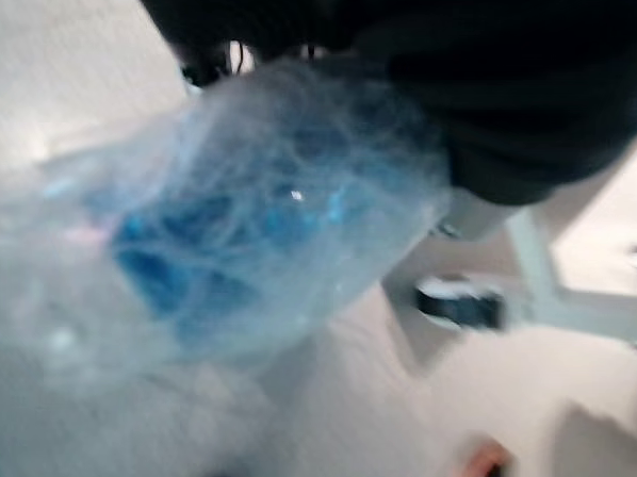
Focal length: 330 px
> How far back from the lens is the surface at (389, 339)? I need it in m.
0.54 m
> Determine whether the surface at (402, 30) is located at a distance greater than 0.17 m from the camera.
nope
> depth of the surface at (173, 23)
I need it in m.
0.09 m
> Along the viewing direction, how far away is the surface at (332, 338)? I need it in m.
0.49 m
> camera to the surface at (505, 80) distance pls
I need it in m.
0.07 m
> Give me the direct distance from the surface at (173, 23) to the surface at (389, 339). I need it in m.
0.53 m
